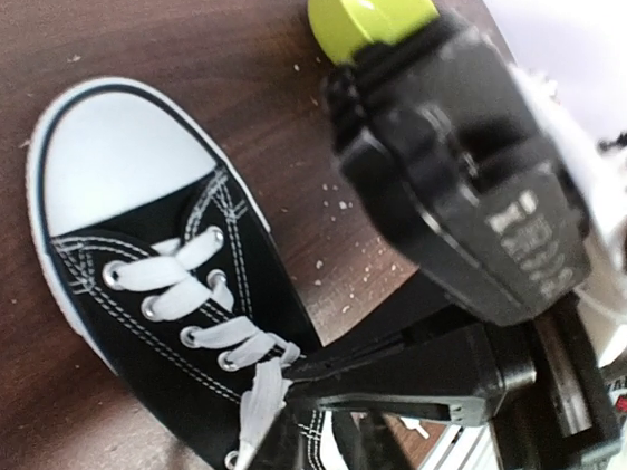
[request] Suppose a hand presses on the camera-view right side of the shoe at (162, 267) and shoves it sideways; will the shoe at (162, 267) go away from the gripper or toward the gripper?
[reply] Away from the gripper
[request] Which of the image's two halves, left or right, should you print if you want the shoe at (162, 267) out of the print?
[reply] Right
